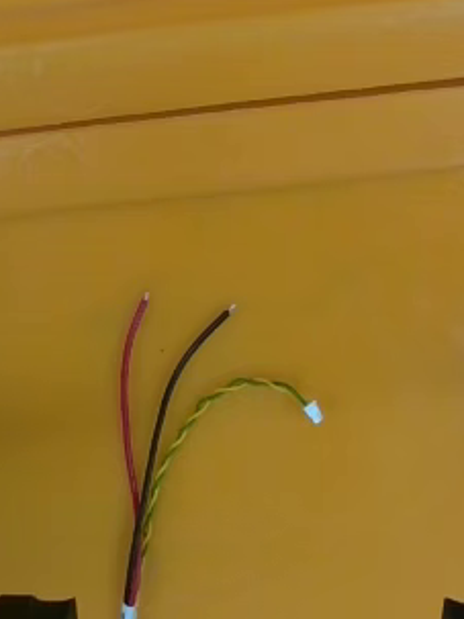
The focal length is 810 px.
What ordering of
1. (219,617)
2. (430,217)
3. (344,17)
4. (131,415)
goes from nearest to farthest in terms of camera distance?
(344,17) < (430,217) < (131,415) < (219,617)

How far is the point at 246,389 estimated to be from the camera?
9.37 inches

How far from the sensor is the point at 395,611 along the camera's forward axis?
0.270 meters

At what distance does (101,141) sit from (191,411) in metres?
0.113

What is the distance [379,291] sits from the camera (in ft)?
0.741

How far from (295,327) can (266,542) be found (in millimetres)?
73

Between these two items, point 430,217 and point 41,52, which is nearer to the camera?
point 41,52

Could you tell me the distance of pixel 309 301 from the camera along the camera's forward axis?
0.227 metres

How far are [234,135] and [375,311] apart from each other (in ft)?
0.321

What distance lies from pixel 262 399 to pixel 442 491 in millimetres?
65

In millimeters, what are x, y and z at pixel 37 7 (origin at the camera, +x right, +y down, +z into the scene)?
(-48, -75, 196)

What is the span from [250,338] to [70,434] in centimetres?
6.1

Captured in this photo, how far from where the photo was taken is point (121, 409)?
0.786 ft

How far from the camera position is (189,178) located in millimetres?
148

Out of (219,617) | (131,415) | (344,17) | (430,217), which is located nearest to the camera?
(344,17)

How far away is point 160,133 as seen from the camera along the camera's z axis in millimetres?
145

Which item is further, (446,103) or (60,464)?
(60,464)

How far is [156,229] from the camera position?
21.9cm

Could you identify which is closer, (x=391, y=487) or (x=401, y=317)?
(x=401, y=317)

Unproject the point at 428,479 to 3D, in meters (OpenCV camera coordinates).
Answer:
(0.060, 0.051, 0.251)

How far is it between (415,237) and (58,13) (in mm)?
111

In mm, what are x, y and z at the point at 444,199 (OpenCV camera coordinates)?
(58, -30, 215)

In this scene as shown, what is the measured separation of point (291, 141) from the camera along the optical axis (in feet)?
0.477
